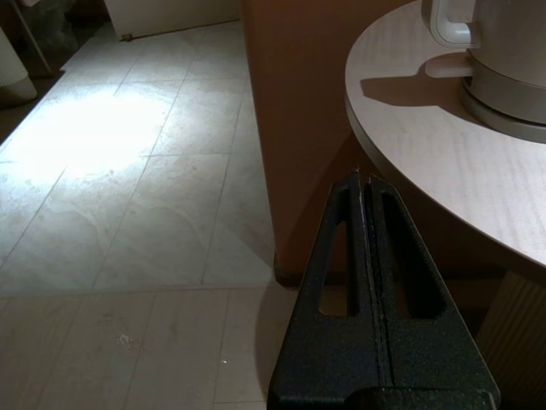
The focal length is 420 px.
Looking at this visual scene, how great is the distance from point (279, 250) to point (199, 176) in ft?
1.754

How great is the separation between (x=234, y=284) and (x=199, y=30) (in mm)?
1660

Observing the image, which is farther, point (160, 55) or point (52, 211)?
point (160, 55)

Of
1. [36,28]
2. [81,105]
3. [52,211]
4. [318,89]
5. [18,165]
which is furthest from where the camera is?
[36,28]

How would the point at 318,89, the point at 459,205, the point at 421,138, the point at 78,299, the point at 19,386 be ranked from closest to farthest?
1. the point at 459,205
2. the point at 421,138
3. the point at 318,89
4. the point at 19,386
5. the point at 78,299

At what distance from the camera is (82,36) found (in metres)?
2.368

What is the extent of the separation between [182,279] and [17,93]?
128.2 centimetres

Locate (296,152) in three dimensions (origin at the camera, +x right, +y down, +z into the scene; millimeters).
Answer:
(50, -103, 828)

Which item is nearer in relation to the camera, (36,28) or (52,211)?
(52,211)

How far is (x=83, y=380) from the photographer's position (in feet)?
3.289

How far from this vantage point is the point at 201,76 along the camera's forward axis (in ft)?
6.435

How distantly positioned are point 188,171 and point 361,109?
1167mm

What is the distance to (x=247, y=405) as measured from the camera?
2.974 feet

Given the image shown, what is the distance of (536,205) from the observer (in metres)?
0.268

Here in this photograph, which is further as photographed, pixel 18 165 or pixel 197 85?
pixel 197 85

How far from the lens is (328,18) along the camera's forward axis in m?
0.655

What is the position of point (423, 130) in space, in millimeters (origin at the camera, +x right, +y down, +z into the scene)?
(127, -63, 342)

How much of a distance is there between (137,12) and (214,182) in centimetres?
132.8

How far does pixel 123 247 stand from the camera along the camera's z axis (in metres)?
1.267

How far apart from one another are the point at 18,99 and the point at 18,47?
348 millimetres

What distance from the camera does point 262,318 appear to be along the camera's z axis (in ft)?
3.440

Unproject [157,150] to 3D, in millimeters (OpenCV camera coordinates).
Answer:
(-411, -200, 1594)

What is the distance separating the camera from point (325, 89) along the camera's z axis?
2.402ft
